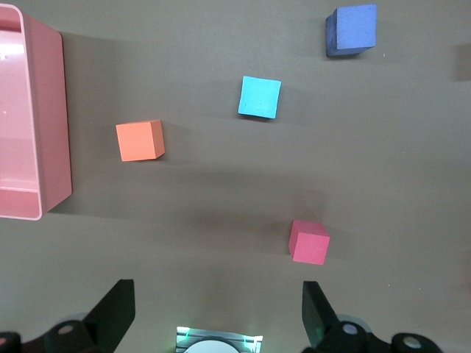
How far must the jaws travel forward to reach the level of the blue block at pixel (x=350, y=27)? Measure in cm. Answer in JSON.

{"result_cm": 28.7}

How far left or right of the fingertips is the blue block at pixel (x=350, y=27)? Measure in cm. Answer in JSON. Positive means right.

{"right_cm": 18.0}

